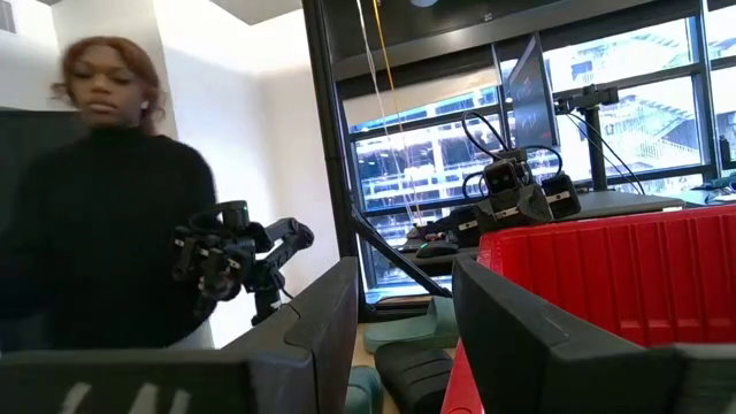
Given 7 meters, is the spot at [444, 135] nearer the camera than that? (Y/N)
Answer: Y
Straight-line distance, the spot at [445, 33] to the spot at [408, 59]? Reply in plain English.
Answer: A straight line from the spot at [445, 33] to the spot at [408, 59] would be 0.32 meters long.
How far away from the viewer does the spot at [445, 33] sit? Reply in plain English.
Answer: From where the picture was taken, the spot at [445, 33] is about 2.79 meters away.
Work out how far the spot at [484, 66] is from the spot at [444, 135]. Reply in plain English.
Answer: The distance separating the spot at [484, 66] and the spot at [444, 135] is roughly 0.61 meters.
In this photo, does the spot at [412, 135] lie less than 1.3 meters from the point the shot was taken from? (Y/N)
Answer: N
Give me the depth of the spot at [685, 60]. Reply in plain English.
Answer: The z-distance from the camera to the spot at [685, 60] is 2.51 meters.
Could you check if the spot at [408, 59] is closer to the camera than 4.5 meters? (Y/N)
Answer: Y
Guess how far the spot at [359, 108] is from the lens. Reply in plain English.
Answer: The spot at [359, 108] is at a depth of 3.23 meters.
